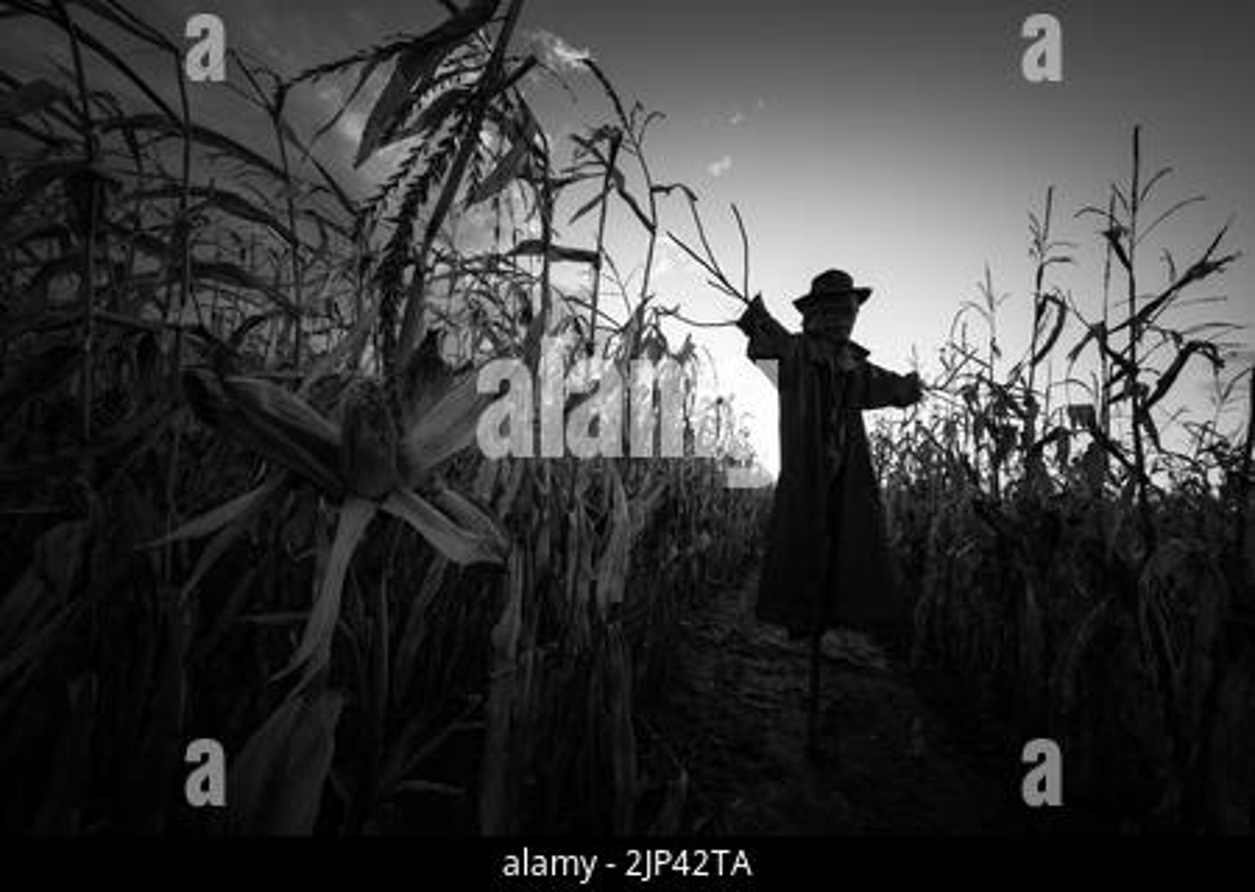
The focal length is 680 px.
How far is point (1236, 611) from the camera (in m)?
1.755
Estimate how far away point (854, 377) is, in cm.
290.6
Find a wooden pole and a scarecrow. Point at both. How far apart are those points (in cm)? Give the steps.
Wooden pole: at (815, 695), depth ~ 262.4 cm
Scarecrow: at (826, 472), depth ~ 287.0 cm
Difference across the image ~ 85.9 cm
Depth difference = 287.0 - 262.4 = 24.6 cm
Total distance = sqrt(difference across the image**2 + depth difference**2) = sqrt(85.9**2 + 24.6**2) = 89.4 cm
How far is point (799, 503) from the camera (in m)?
2.843
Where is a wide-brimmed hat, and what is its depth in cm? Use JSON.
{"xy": [829, 291], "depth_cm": 288.7}
